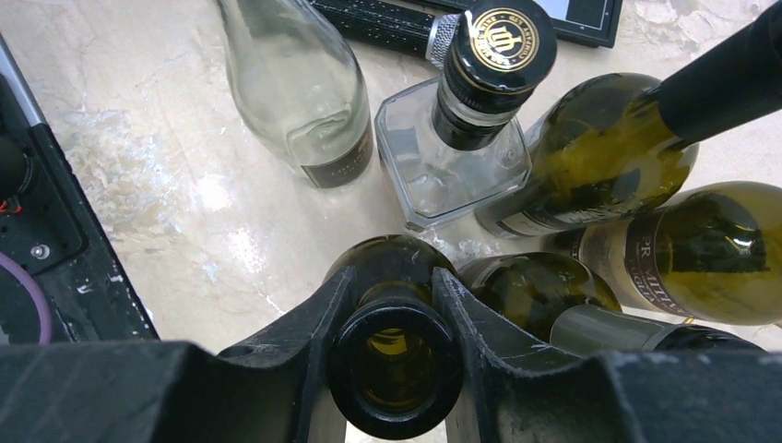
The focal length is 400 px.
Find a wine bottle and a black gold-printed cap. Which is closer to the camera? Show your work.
Wine bottle: at (614, 138), depth ≈ 17.3 cm
Black gold-printed cap: at (501, 57), depth ≈ 10.6 cm
Compare the depths: 10.6 < 17.3
Closer: black gold-printed cap
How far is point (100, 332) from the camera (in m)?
0.361
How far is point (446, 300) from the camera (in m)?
0.111
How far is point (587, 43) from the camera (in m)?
0.389
